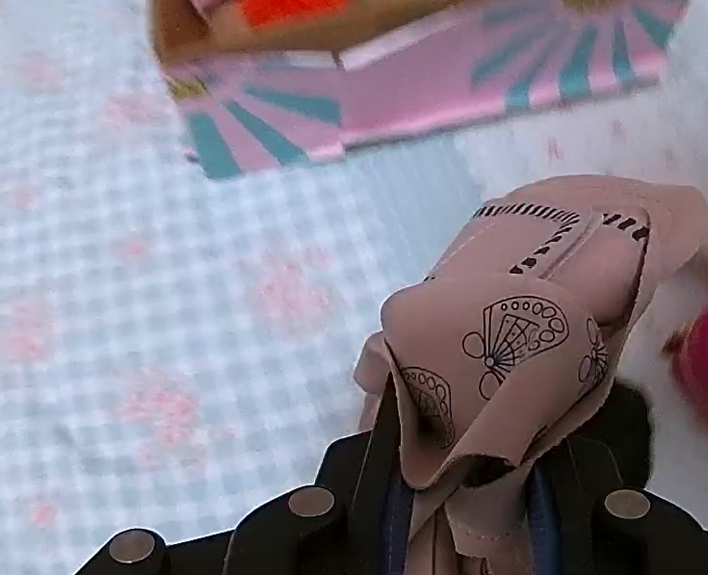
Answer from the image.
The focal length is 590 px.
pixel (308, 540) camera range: 0.075 metres
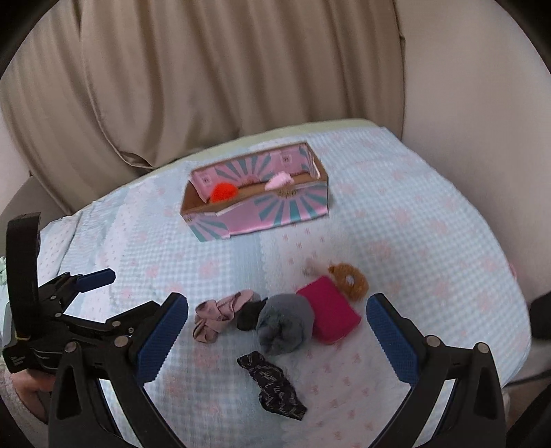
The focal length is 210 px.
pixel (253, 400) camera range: 0.235 metres
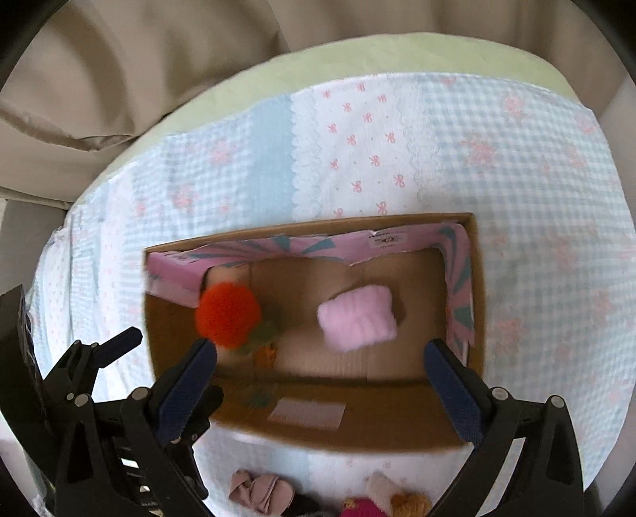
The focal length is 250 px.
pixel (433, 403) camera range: 0.175 metres
